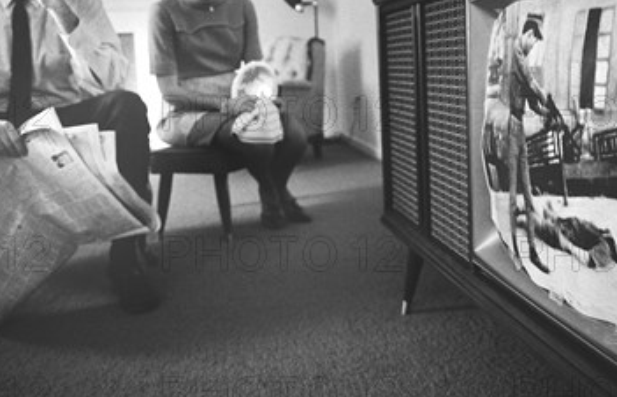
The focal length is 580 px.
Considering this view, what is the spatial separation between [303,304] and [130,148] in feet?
2.14

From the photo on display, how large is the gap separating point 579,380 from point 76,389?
2.95 feet

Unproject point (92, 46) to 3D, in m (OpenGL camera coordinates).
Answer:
(-0.61, 0.43, -1.63)

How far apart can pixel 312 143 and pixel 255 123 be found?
5.75 feet

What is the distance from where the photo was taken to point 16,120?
1.56m

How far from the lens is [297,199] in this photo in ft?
8.84

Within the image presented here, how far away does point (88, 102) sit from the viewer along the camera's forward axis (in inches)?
64.6

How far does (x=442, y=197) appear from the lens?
1.15m

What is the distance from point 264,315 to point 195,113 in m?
0.90

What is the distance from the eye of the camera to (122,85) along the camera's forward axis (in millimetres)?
1755

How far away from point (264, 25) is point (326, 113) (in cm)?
81

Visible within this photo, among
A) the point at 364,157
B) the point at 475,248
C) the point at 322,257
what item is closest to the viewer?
the point at 475,248

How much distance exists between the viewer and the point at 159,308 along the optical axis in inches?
60.2

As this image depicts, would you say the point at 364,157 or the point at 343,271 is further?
the point at 364,157

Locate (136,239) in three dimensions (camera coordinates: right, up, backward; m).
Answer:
(-0.47, -0.11, -1.62)

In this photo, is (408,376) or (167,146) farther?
(167,146)

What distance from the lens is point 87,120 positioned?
163cm

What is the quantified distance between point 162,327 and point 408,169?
690 mm

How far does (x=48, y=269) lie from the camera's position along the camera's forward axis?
146 centimetres

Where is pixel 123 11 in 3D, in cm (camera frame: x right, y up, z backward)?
(-117, 119, -363)

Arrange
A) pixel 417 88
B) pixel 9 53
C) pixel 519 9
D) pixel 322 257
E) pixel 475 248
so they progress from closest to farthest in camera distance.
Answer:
1. pixel 519 9
2. pixel 475 248
3. pixel 417 88
4. pixel 9 53
5. pixel 322 257

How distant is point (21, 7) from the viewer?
1.54 meters

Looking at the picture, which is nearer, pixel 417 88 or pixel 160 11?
pixel 417 88
